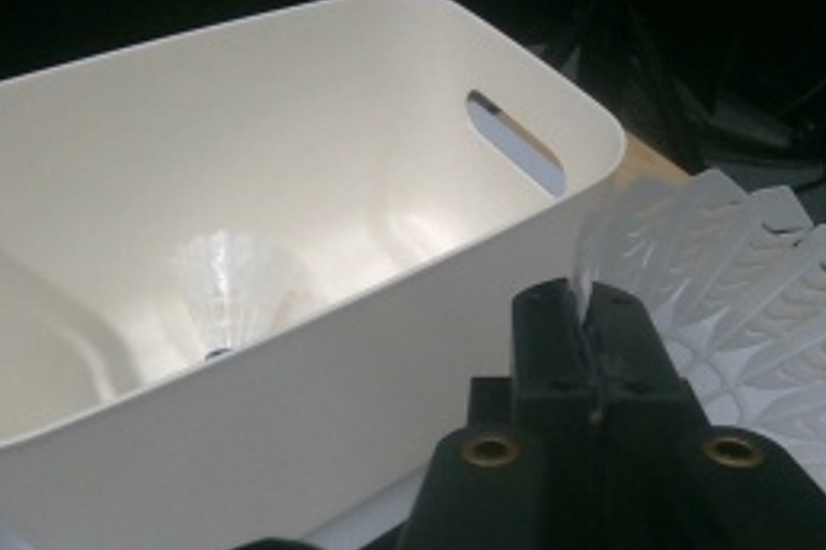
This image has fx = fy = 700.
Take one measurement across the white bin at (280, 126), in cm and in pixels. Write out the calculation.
True size ≈ 22.6 cm
Edges: (181, 38), (312, 529)
Apparent size = √((312 - 181)² + (529 - 38)²) = 508 px
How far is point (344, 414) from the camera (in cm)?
25.0
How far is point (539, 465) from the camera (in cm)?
7.0
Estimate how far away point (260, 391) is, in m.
0.213
